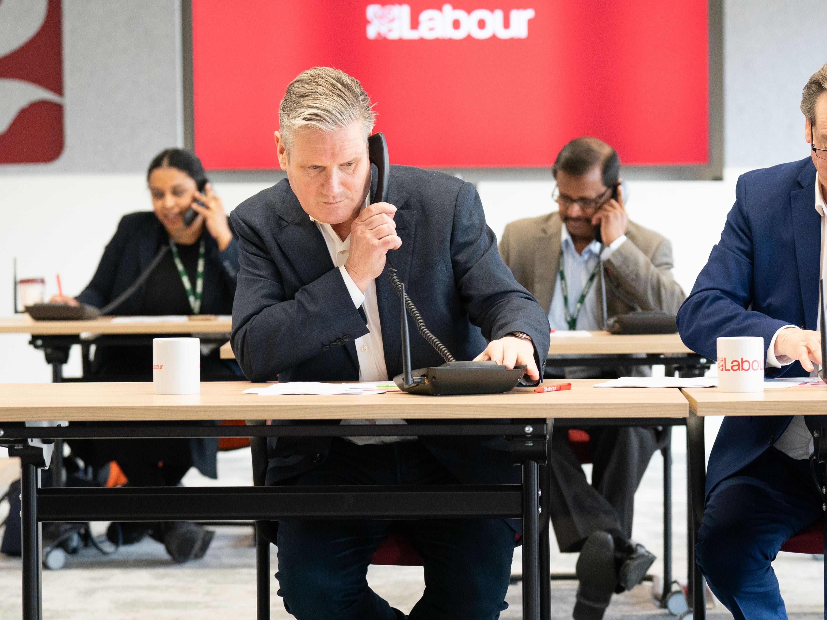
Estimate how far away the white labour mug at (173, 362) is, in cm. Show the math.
Edges: (176, 337), (176, 394)
Actual span: about 9.5 cm
Span in the image = 394 - 337 = 57 px
Focal length: about 3100 px
Depth = focal length * actual span / span in the image = 3100 * 9.5 / 57 = 516.7 cm
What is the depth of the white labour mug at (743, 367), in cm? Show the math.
Edges: (739, 336), (739, 392)
Actual span: about 9.2 cm
Span in the image = 392 - 336 = 56 px
Depth = focal length * actual span / span in the image = 3100 * 9.2 / 56 = 509.3 cm
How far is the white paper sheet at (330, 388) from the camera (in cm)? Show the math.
Edges: (246, 389), (397, 386)
Actual span: about 25.3 cm
Span in the image = sqrt((397 - 246)^2 + (389 - 386)^2) = 151 px
Depth = focal length * actual span / span in the image = 3100 * 25.3 / 151 = 519.4 cm
